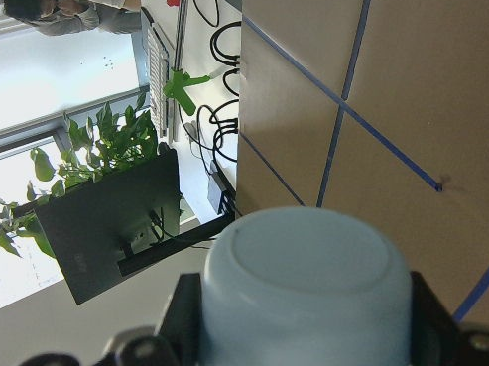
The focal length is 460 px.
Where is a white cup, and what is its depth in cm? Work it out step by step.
Position in the image: (306, 287)
Endpoints: (202, 286), (411, 286)
Size in the image = 411 - 202 = 209 px
Actual size ≈ 5.5 cm
Distance from the camera = focal length · actual size / size in the image = 460 · 5.5 / 209 = 12.1 cm
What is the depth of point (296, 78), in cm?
64.0
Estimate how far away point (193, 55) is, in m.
1.123
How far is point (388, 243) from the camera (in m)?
0.129
